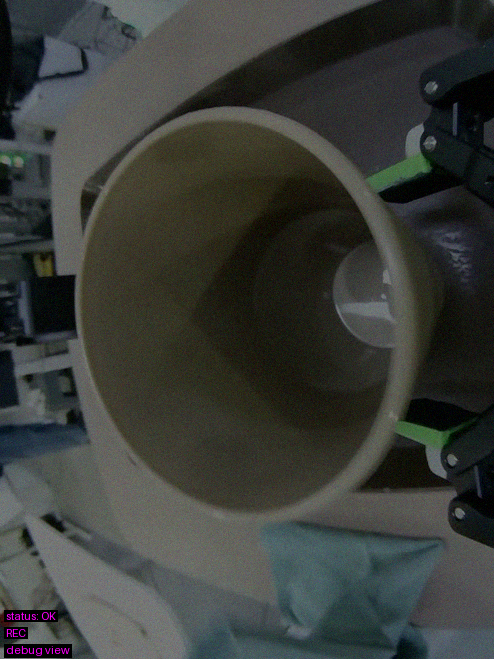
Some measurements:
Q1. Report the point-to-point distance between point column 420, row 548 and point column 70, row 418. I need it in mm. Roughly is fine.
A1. 2296

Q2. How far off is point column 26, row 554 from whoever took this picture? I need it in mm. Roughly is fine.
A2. 2268

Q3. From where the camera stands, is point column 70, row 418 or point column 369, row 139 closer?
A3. point column 369, row 139

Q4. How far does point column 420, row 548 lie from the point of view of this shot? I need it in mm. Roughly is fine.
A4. 200

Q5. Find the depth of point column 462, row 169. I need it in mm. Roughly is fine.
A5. 76

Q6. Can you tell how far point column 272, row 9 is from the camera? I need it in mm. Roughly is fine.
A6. 220

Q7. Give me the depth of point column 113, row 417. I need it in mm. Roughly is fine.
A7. 111

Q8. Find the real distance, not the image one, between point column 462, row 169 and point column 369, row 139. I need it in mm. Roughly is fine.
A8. 141

